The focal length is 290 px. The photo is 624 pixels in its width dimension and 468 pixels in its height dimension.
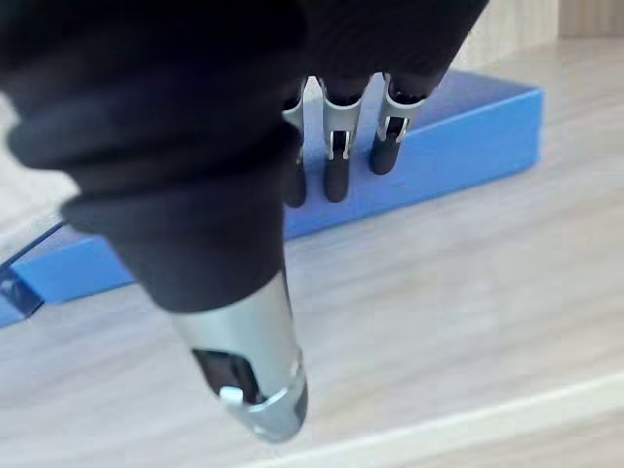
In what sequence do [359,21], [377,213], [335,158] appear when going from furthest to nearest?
[377,213]
[335,158]
[359,21]

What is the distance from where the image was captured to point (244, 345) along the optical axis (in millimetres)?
66

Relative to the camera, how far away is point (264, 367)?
0.07 meters

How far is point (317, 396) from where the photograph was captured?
4.02 inches

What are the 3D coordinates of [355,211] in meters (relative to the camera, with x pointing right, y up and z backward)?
(0.031, 0.021, -0.175)

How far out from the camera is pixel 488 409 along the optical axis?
81mm

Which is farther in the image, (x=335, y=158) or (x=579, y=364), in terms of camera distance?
(x=335, y=158)

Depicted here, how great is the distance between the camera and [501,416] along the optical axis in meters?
0.08

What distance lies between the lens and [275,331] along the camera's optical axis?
6.9 centimetres

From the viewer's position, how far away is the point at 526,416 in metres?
0.08

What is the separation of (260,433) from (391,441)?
0.04 metres

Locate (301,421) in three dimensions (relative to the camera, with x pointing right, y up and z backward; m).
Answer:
(0.000, -0.051, -0.085)

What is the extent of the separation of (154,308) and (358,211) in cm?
13.9

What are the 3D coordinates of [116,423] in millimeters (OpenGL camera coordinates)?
(-78, -74, -123)

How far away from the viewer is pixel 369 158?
160 mm

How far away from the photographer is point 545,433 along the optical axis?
0.264 feet

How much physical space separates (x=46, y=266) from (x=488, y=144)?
29.6cm

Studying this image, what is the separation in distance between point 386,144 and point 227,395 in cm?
12.9

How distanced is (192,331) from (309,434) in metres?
0.06

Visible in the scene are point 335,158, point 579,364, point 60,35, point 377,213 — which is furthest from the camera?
point 377,213

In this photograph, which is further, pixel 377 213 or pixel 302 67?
pixel 377 213

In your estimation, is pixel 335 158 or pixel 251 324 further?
pixel 335 158

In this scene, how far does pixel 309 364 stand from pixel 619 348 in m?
0.09
